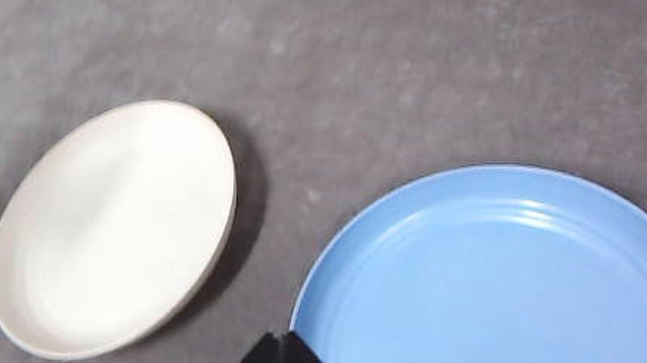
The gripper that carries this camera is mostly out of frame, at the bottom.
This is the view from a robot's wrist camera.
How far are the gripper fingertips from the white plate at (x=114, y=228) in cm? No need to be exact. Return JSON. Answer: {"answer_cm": 36}
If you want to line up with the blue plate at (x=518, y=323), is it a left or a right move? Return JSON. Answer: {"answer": "right"}
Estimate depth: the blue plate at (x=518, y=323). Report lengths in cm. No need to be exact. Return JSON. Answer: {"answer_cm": 33}
